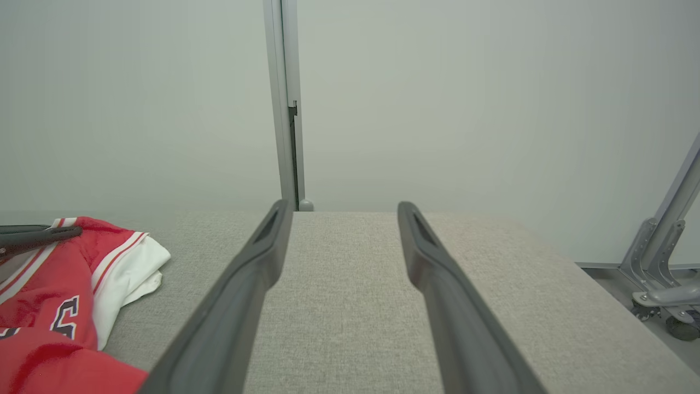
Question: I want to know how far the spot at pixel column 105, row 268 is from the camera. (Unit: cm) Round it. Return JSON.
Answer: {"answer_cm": 25}

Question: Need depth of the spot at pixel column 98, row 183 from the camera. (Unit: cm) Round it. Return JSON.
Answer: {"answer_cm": 70}

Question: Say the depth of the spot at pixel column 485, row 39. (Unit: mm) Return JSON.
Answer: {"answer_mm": 547}

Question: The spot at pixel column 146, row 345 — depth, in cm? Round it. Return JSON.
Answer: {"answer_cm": 21}

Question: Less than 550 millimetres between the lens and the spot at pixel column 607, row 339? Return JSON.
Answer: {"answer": true}

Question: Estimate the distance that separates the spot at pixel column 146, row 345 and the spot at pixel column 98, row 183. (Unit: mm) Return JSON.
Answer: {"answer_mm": 727}

